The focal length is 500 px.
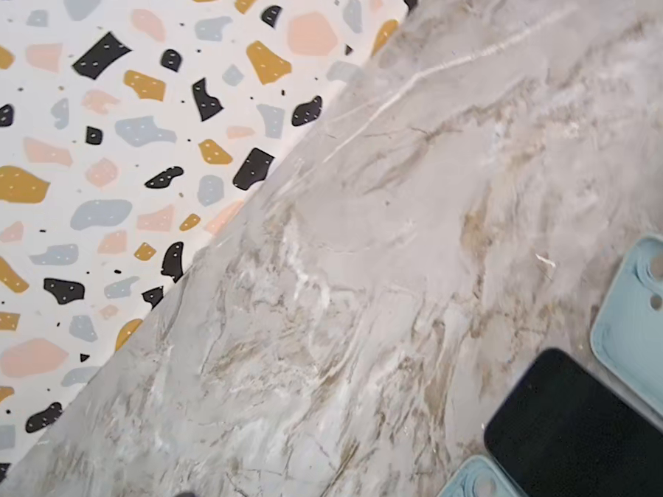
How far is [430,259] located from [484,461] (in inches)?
6.18

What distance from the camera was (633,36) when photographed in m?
0.35

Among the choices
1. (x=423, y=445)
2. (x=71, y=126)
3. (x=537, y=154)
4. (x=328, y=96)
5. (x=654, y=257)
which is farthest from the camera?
(x=328, y=96)

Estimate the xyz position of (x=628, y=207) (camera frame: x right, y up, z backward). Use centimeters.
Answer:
(19.4, 2.5, -28.9)

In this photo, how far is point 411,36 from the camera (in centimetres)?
58.5

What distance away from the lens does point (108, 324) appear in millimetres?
722

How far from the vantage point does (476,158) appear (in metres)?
0.41

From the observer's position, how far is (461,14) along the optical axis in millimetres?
536

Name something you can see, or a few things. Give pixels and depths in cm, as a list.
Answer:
- phone [593, 463]: 23.7 cm

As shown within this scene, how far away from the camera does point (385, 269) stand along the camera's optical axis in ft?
1.40

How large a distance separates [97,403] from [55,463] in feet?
0.24

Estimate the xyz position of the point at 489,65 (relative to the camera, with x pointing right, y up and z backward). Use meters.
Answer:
(0.155, 0.167, -0.459)

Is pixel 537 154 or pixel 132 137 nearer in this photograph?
pixel 537 154

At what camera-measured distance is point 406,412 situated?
343 mm

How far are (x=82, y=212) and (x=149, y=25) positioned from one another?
0.697ft

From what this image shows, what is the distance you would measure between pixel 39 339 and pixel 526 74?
63.4cm

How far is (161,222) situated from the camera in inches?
26.94

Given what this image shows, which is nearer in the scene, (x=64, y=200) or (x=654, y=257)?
(x=654, y=257)
